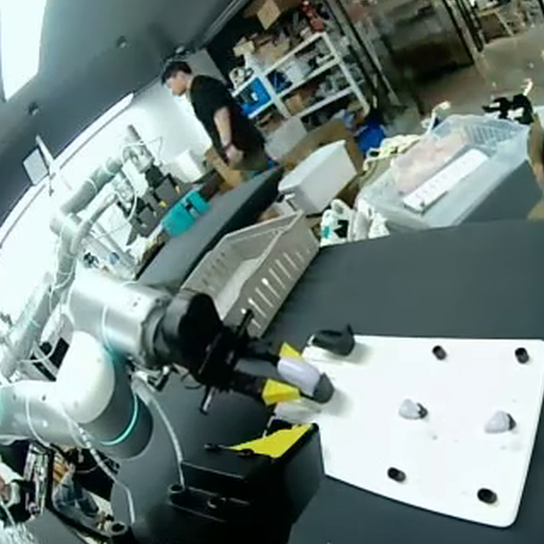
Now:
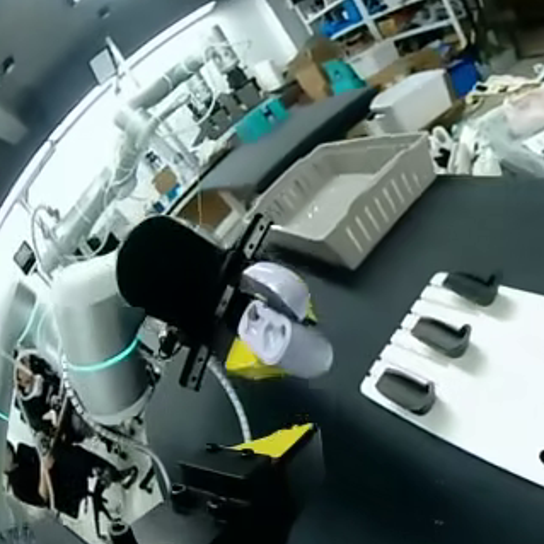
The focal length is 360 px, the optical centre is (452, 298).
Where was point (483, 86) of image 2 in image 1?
[376, 151]
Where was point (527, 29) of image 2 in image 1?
[427, 83]
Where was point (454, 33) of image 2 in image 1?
[356, 100]
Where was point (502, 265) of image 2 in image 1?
[362, 317]
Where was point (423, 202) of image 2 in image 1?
[308, 274]
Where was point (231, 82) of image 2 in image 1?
[149, 181]
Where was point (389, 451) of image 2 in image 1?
hidden
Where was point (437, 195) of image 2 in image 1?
[317, 265]
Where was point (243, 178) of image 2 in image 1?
[172, 272]
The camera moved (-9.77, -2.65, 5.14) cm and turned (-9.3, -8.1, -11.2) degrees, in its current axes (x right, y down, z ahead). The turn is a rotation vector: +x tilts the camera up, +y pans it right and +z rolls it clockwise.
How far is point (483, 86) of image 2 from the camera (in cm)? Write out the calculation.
Match in image 1: (376, 151)
Lens distortion: too large to triangulate
Depth by eye ≈ 119.6 cm
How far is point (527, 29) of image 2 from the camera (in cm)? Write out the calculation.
Match in image 1: (427, 83)
Lens distortion: too large to triangulate
Depth by eye ≈ 372.3 cm
